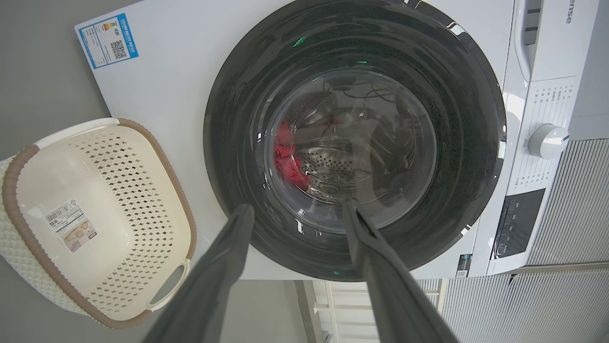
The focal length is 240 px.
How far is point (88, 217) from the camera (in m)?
0.407
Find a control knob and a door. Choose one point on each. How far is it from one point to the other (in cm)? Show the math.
Control knob: at (547, 141), depth ≈ 34.2 cm
Door: at (228, 142), depth ≈ 39.2 cm
Difference across the image ≈ 50.0 cm
Depth difference = 39.2 - 34.2 = 5.0 cm
Total distance = √(difference across the image² + depth difference²) = √(50.0² + 5.0²) = 50.2 cm
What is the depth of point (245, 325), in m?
0.955
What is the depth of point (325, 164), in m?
0.467
